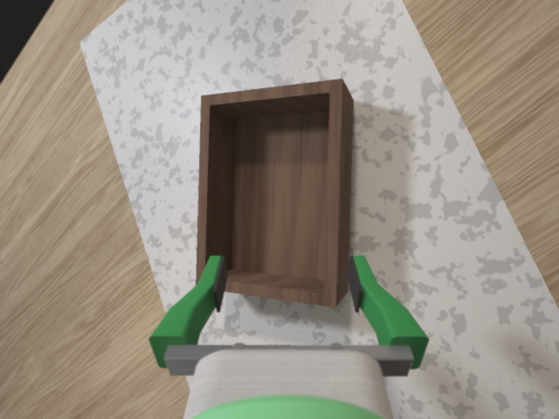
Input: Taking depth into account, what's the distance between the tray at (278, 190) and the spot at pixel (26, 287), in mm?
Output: around 338 millimeters
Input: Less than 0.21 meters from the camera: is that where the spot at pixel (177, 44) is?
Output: no
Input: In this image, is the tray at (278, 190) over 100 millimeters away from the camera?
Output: yes
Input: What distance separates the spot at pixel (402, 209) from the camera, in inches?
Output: around 9.0 inches
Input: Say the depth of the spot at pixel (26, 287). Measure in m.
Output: around 0.383 meters
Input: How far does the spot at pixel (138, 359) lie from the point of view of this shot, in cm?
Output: around 31.9 centimeters
